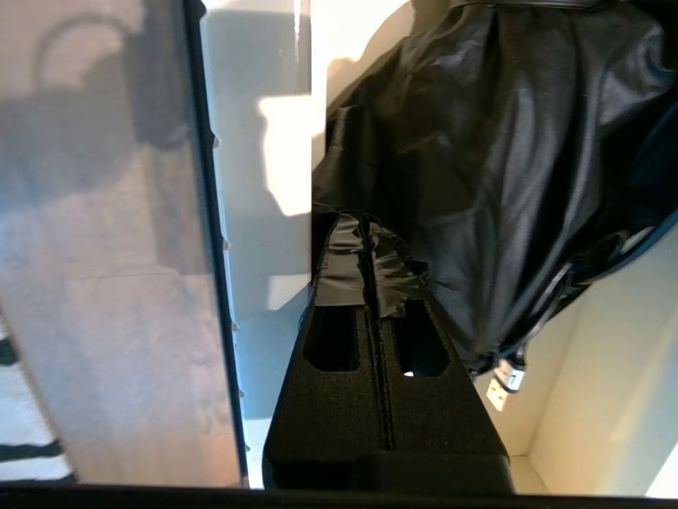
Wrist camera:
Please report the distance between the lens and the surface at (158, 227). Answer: 51.7 centimeters
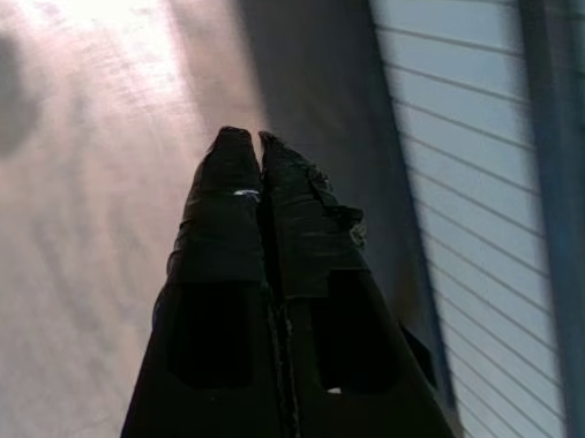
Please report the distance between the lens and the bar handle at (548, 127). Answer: 28.4 centimeters
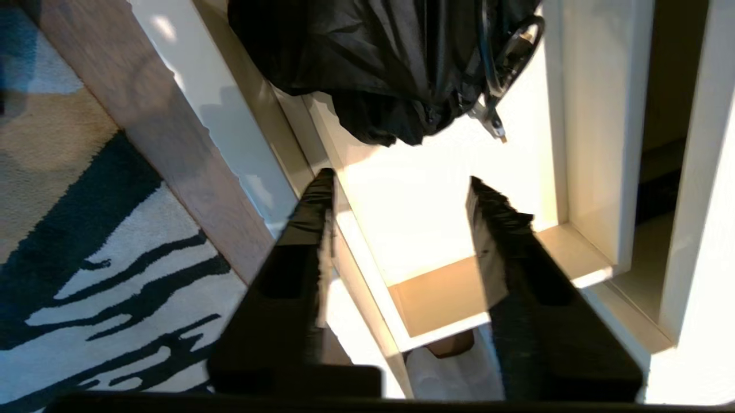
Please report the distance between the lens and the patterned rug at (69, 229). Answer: 56.8 centimeters
